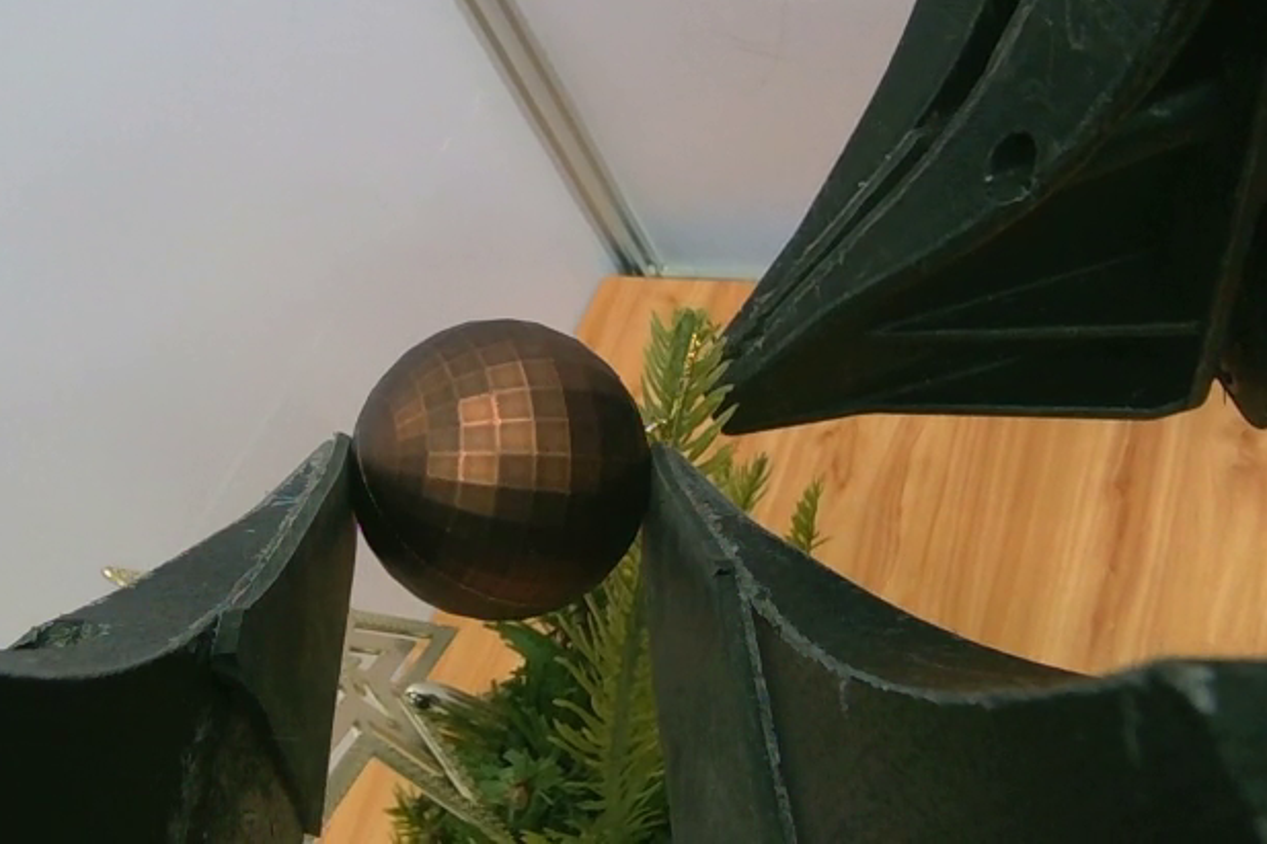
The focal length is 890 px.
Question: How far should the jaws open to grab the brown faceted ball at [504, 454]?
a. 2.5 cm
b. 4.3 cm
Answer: b. 4.3 cm

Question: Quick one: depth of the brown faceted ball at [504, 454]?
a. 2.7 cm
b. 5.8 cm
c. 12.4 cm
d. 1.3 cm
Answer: c. 12.4 cm

